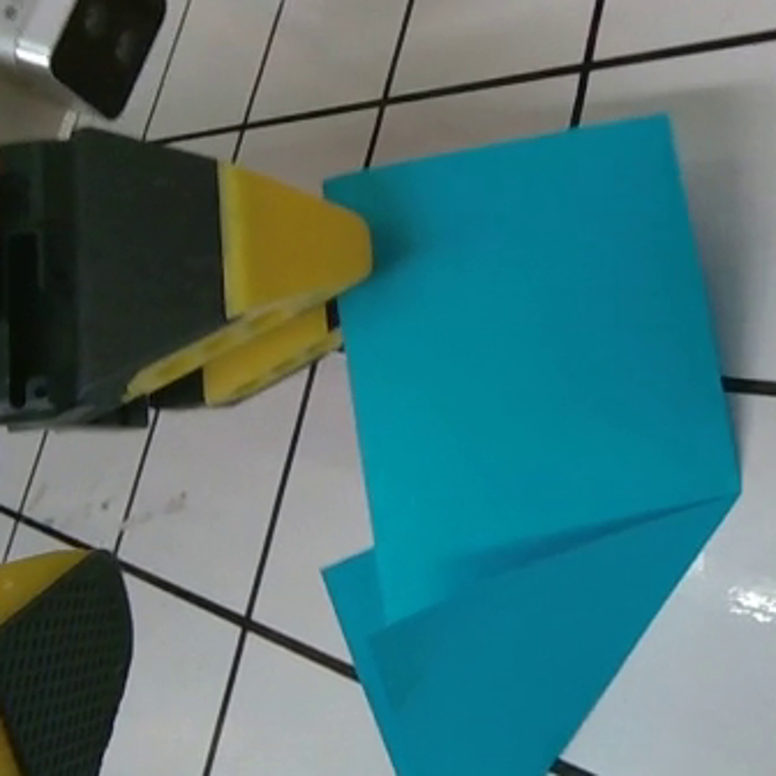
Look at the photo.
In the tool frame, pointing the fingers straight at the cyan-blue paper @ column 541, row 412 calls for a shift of 0.007 m to the right and 0.062 m down.
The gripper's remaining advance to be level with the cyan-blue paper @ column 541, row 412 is 0.117 m.
